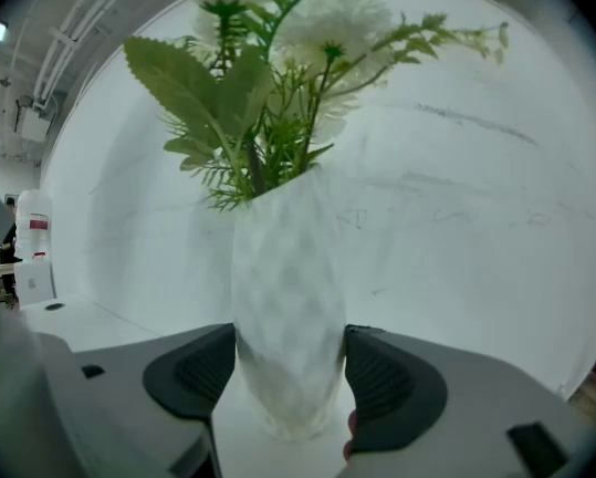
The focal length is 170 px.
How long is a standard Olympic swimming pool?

A standard Olympic swimming pool is 50 metres long.

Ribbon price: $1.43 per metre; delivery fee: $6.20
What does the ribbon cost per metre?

$1.43

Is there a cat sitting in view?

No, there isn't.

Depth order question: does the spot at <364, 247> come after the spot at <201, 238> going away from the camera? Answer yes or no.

No

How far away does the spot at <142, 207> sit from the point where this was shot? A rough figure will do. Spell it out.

Twenty-one centimetres

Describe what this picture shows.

Seen through a wide-angle lens, a gripper holds a white vase with pale flowers and green leaves in front of a white, faintly veined surface.

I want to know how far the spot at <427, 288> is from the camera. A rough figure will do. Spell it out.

Fifteen centimetres

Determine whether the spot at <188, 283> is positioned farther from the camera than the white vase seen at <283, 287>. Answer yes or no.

Yes

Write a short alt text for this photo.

A gripper's two jaws on either side of a textured white vase of flowers and greenery.

